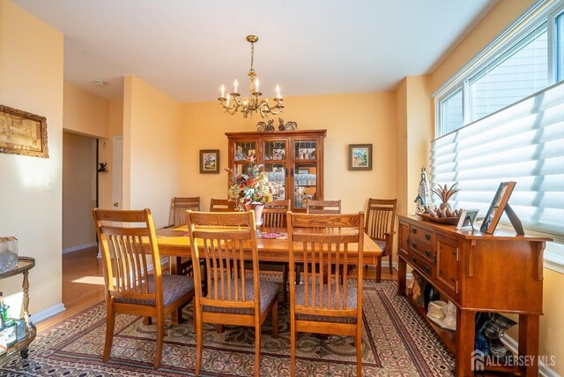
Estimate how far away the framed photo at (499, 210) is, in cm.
148.4
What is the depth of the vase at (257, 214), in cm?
212.4
